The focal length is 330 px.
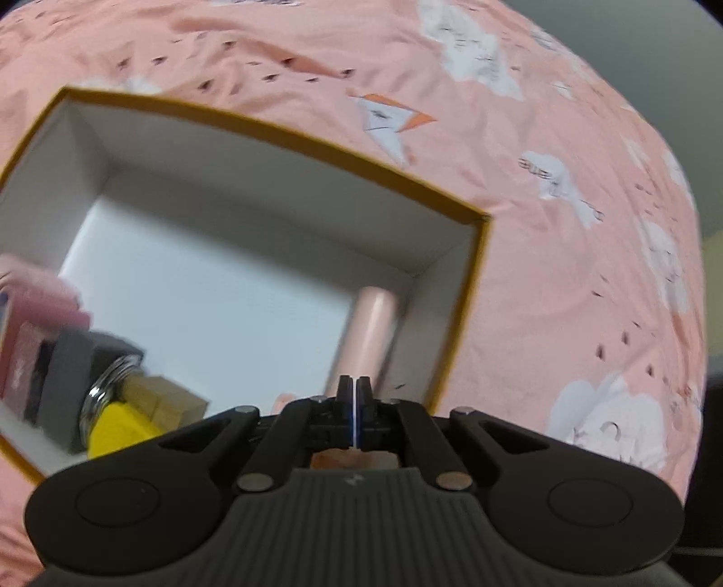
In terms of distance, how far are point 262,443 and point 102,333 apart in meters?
0.200

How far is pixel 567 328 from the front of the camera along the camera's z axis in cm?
24.6

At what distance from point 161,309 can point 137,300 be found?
0.024m

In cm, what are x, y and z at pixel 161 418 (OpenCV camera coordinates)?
(-11.7, 6.3, 17.0)

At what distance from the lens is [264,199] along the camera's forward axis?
22.2 centimetres

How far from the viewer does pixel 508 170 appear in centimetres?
38.4

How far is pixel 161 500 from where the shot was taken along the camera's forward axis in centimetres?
5.1

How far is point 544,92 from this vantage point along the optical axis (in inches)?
19.36

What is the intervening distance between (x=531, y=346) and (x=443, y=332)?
0.372 feet

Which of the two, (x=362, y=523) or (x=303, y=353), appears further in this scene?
(x=303, y=353)

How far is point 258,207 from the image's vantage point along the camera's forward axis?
0.239 meters

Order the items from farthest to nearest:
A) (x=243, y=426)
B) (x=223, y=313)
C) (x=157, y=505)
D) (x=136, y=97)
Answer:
(x=223, y=313), (x=136, y=97), (x=243, y=426), (x=157, y=505)

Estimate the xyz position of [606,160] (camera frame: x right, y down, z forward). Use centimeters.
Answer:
(50.0, -30.6, 49.2)

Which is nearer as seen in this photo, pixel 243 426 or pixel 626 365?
pixel 243 426

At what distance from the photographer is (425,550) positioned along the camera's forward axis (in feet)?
0.145

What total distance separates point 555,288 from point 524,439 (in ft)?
0.767

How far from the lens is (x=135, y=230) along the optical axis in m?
0.228

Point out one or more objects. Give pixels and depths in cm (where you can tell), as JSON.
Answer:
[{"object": "metal ring", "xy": [96, 397]}, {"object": "pink tube", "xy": [371, 339], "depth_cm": 24.4}]
